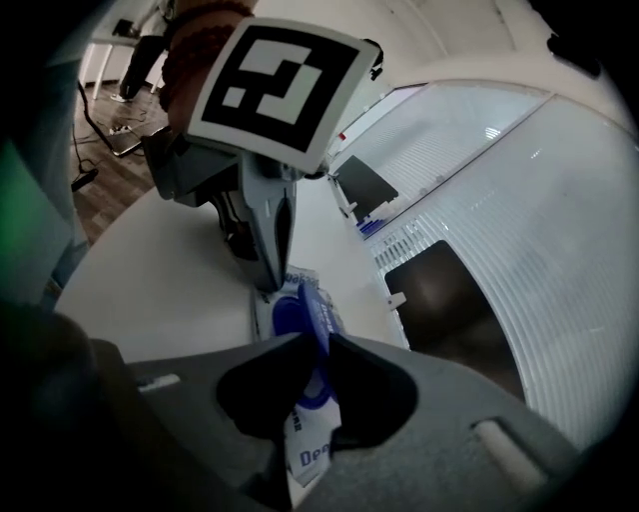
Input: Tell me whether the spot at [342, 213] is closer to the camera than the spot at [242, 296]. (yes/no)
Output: no
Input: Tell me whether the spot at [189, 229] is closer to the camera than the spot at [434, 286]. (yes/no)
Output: yes
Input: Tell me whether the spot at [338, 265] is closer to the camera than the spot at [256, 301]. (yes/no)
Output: no
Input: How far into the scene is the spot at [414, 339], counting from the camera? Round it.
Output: approx. 34 centimeters
